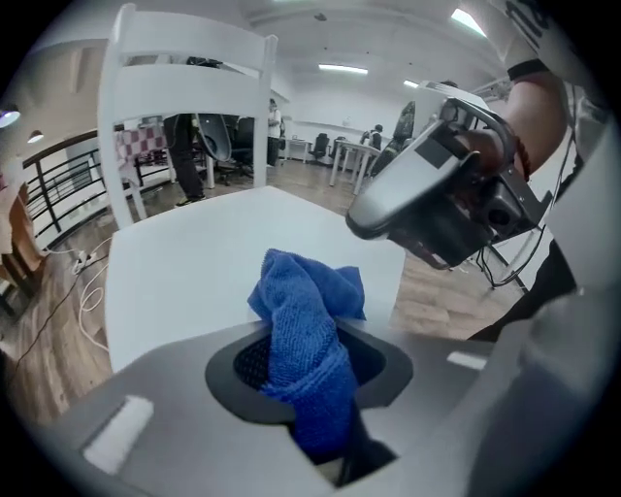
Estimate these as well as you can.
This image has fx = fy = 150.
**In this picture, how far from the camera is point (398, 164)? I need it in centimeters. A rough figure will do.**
7 cm.

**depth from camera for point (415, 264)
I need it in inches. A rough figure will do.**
39 in.

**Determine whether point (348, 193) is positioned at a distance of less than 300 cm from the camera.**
Yes.

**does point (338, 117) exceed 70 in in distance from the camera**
Yes.

